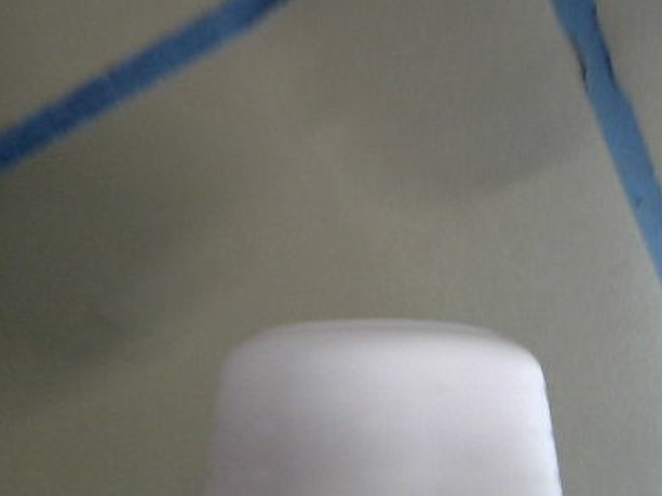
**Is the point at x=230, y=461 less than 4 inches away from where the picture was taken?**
No

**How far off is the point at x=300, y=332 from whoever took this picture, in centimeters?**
I'd say 16.6 centimeters.

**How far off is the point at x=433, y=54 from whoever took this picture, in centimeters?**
Roughly 21.1 centimeters.

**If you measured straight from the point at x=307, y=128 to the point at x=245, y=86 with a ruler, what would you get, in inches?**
About 0.9 inches, straight-line.

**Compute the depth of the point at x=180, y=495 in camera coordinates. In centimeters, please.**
Close to 30.6 centimeters.

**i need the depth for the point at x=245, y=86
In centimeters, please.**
Maybe 21.3 centimeters.

